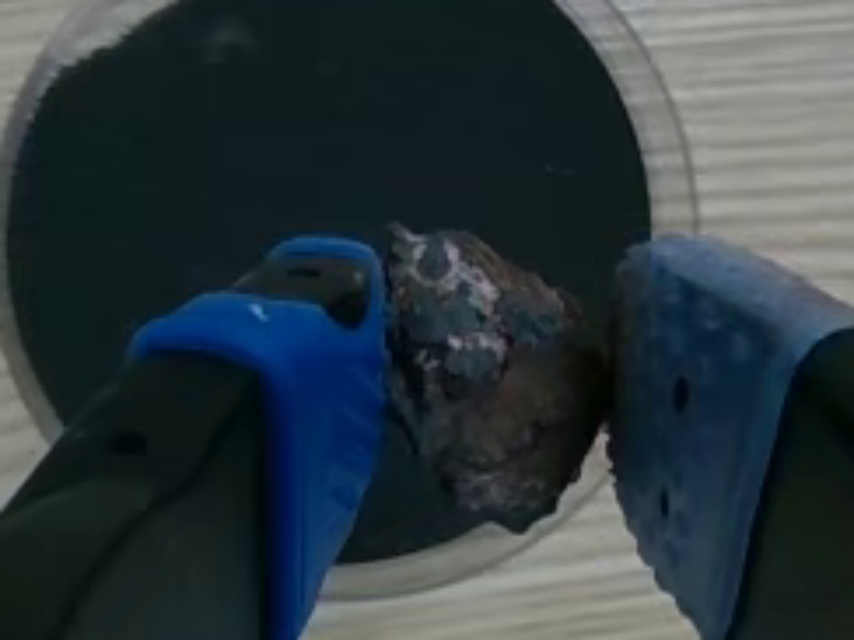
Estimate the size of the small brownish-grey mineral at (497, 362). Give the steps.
True size ≈ 2.9 cm
Edges: (495, 254), (502, 523)
Apparent size = √((502 - 495)² + (523 - 254)²) = 269 px
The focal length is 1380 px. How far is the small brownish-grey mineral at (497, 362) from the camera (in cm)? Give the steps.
Depth = focal length · true size / apparent size = 1380 · 2.9 / 269 = 14.9 cm
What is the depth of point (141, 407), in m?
0.107
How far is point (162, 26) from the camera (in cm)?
17.5
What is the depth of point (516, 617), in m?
0.191
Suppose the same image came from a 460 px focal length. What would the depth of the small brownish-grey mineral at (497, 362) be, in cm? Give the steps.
Depth = focal length · true size / apparent size = 460 · 2.9 / 269 = 5.0 cm
